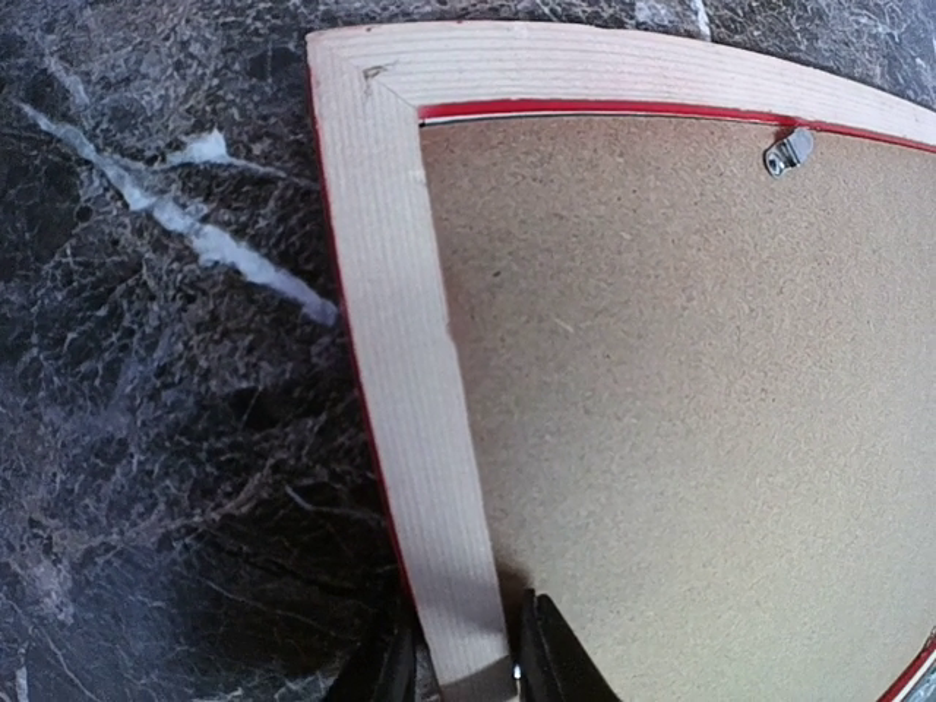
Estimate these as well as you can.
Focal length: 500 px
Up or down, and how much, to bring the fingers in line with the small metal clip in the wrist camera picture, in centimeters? up by 9.3
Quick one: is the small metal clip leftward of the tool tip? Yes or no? no
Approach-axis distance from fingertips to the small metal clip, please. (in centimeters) 5.8
